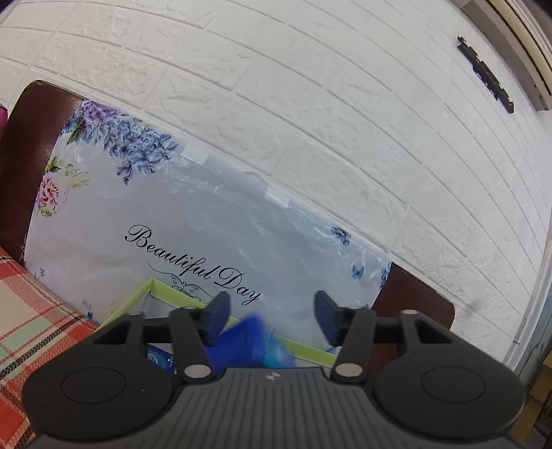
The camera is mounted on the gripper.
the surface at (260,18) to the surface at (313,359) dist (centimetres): 50.2
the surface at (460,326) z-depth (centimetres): 41.4
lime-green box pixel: (152,287)
